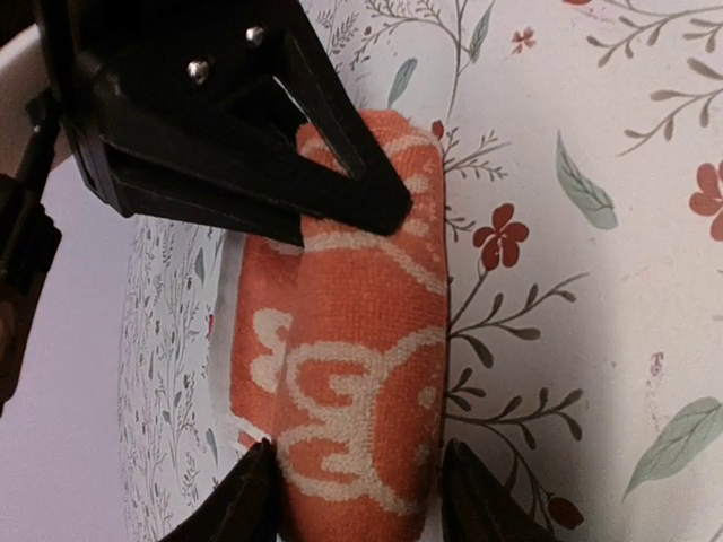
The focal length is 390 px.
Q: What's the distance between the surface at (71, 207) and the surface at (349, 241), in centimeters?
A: 59.2 centimeters
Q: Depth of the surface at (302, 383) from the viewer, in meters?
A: 0.087 meters
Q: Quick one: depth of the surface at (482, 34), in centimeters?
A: 11.9 centimeters
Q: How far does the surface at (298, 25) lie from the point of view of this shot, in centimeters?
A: 9.7 centimeters
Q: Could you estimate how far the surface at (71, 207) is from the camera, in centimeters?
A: 47.9 centimeters
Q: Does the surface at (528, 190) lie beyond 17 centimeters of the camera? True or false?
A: false
